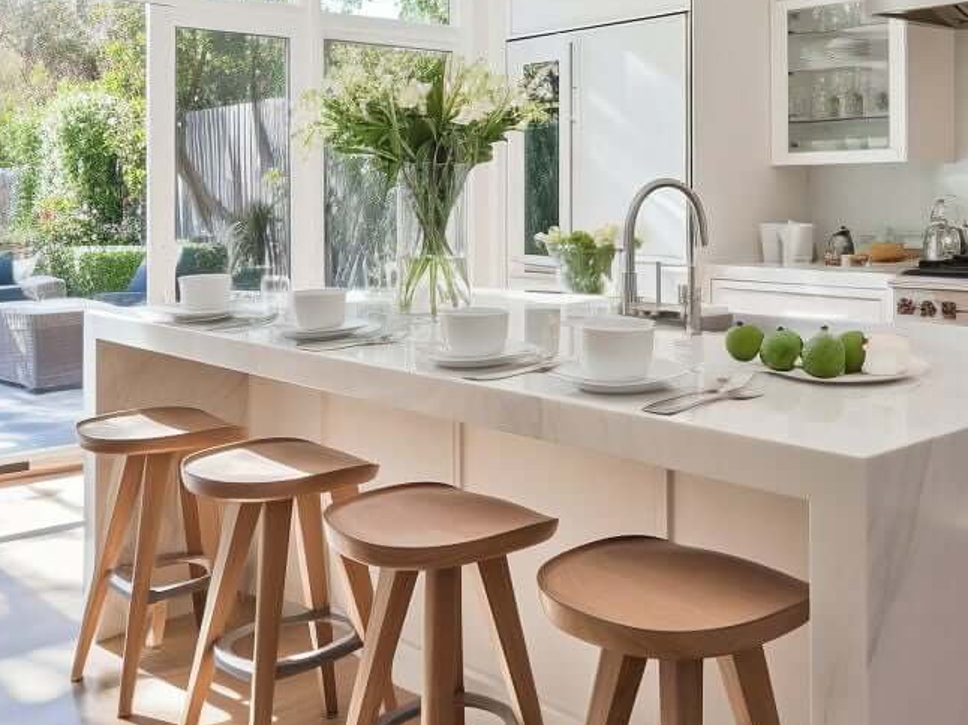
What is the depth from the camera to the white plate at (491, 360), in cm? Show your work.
Edge pixels: (434, 363), (549, 358)
True size across the line of sight ≈ 20.4 cm
Size in pixels = √((549 − 434)² + (363 − 358)²) = 115 px
Focal length ≈ 1200 px
Distance = focal length × true size / size in pixels = 1200 × 20.4 / 115 = 212.9 cm
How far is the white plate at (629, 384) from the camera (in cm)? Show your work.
Edge pixels: (556, 377), (691, 372)
True size across the line of sight ≈ 20.8 cm
Size in pixels = √((691 − 556)² + (377 − 372)²) = 135 px
Distance = focal length × true size / size in pixels = 1200 × 20.8 / 135 = 184.9 cm
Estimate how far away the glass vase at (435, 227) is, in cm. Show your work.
Edge pixels: (435, 162), (434, 312)
True size across the line of sight ≈ 32.3 cm
Size in pixels = √((435 − 434)² + (312 − 162)²) = 150 px
Distance = focal length × true size / size in pixels = 1200 × 32.3 / 150 = 258.4 cm
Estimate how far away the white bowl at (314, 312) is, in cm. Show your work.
Edge pixels: (288, 311), (346, 310)
True size across the line of sight ≈ 12.5 cm
Size in pixels = √((346 − 288)² + (311 − 310)²) = 58 px
Distance = focal length × true size / size in pixels = 1200 × 12.5 / 58 = 258.6 cm
